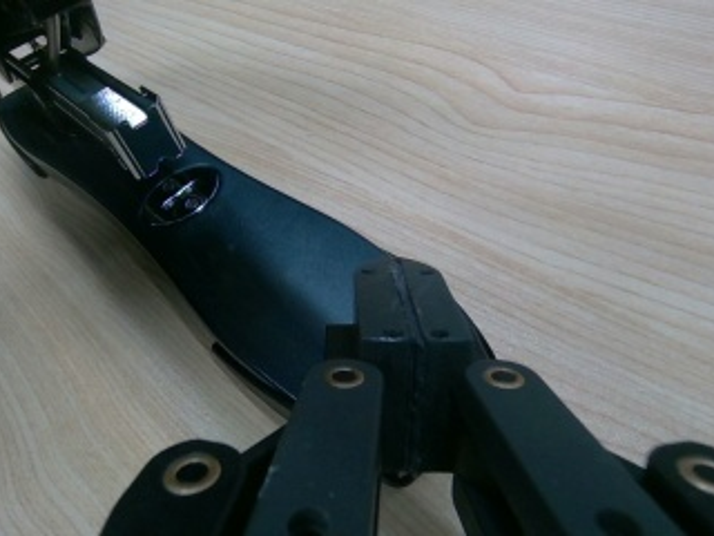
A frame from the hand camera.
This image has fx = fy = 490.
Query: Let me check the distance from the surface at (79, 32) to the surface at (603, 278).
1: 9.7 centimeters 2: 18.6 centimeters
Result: 2
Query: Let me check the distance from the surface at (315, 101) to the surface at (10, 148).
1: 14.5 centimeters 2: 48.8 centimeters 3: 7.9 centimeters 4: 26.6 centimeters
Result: 1
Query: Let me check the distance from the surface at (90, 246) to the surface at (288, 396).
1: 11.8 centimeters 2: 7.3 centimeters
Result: 1
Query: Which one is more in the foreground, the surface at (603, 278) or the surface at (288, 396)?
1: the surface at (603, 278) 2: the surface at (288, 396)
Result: 2
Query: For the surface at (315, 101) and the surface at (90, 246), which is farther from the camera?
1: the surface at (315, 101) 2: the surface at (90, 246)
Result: 1
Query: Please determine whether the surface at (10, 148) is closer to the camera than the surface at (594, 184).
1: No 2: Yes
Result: 1
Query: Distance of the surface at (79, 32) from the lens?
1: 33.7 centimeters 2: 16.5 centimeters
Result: 2
